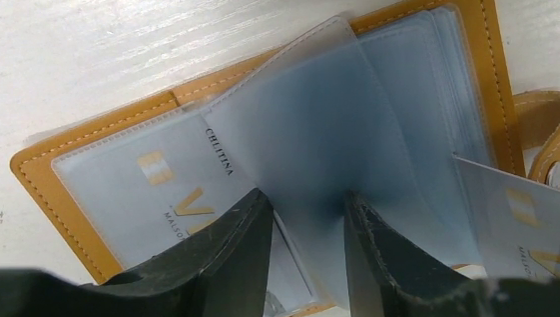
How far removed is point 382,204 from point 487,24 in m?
0.065

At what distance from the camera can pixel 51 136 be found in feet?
0.491

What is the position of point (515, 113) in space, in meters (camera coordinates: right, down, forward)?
(0.078, -0.015, 0.135)

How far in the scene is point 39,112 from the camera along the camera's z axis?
14.6cm

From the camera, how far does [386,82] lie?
0.129m

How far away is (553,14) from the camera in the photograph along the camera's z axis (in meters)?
0.124

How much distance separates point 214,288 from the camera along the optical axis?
0.236 ft

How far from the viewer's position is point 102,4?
130mm

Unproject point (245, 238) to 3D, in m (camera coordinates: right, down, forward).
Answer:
(-0.008, 0.018, 0.099)

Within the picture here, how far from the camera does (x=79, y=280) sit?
17.7cm

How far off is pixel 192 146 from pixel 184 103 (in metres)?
0.014

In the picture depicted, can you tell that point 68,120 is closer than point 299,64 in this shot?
No

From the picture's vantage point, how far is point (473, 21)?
124 millimetres

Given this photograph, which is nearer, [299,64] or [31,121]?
[299,64]

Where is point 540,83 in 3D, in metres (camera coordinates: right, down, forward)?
(0.086, -0.025, 0.134)

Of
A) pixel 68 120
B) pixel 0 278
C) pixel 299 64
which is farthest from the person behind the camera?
pixel 68 120

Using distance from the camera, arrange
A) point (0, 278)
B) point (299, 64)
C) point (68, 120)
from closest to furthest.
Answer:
1. point (0, 278)
2. point (299, 64)
3. point (68, 120)

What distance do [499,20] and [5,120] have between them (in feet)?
0.526

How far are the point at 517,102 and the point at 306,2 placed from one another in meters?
0.076

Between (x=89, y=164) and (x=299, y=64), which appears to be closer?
(x=299, y=64)

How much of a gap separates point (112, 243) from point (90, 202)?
0.017 metres

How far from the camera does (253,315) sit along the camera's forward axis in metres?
0.106
